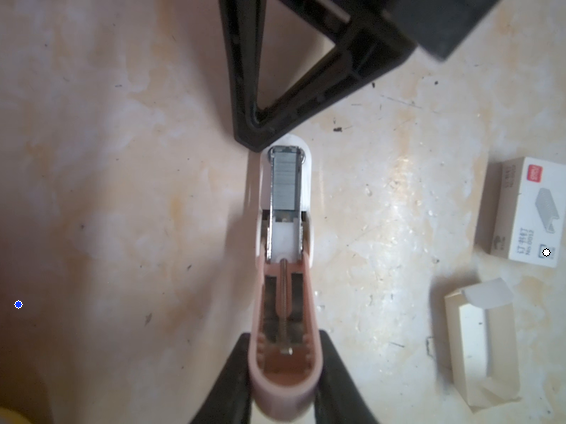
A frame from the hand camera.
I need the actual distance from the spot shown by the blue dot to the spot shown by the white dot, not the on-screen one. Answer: 28.6 centimetres.
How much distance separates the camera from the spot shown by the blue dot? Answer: 12.6 centimetres.
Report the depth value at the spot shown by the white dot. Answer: 13.3 centimetres.
